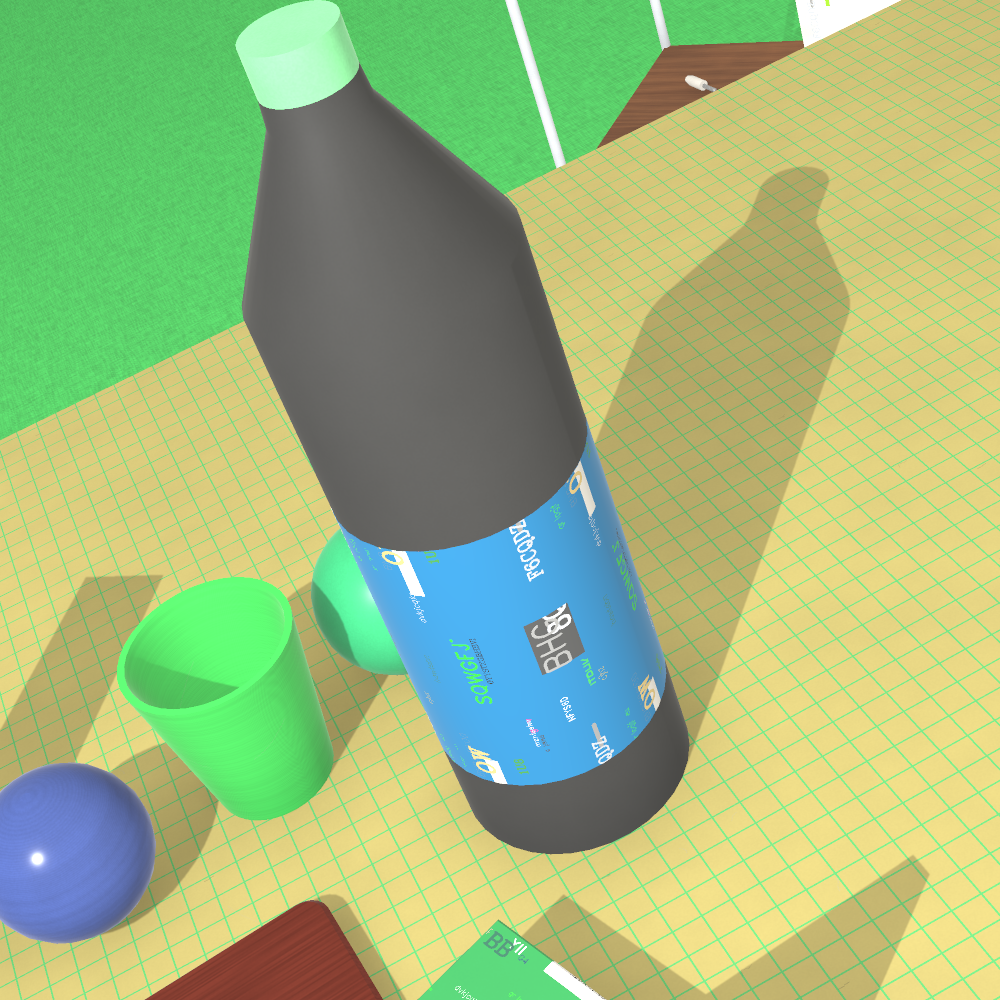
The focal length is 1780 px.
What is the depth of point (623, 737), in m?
0.618
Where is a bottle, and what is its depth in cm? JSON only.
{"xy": [453, 449], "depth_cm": 52.3}
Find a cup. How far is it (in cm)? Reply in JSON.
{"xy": [248, 728], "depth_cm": 65.7}
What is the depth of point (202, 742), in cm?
65.8
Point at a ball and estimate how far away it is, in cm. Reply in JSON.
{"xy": [72, 852], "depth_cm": 63.8}
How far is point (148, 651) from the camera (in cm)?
68.9
